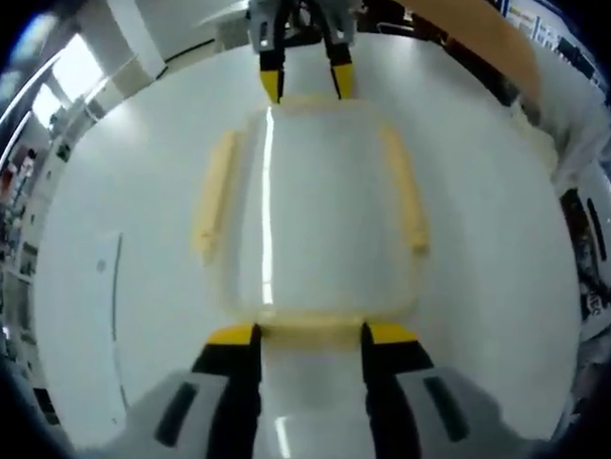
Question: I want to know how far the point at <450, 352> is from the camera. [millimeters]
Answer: The point at <450, 352> sits about 104 millimeters away.

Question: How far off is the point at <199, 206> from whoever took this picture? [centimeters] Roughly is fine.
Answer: Roughly 17 centimeters.

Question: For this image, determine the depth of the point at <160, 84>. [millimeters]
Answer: It's 334 millimeters away.

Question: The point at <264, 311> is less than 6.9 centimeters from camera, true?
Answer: no

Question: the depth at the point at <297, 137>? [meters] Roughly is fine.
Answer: About 0.19 meters from the camera.

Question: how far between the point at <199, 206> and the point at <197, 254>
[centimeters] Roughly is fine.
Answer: roughly 4 centimeters

